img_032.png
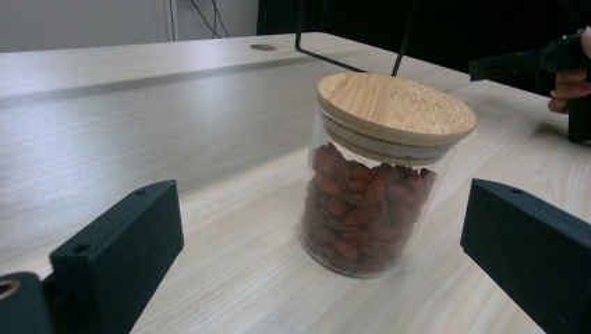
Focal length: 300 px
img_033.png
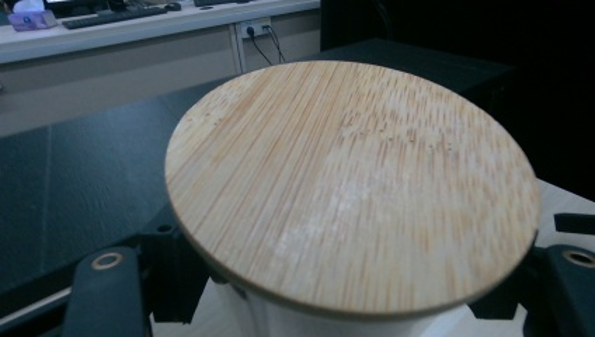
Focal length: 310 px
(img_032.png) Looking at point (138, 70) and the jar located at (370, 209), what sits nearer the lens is the jar located at (370, 209).
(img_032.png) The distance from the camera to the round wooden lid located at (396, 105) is sixteen centimetres.
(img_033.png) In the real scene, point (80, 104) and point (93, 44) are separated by twenty-eight centimetres, point to point.
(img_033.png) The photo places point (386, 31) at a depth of one hundred thirty-six centimetres.
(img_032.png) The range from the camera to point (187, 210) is twenty-two centimetres.
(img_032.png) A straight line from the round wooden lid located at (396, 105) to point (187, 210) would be sixteen centimetres long.
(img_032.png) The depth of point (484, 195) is nine centimetres.
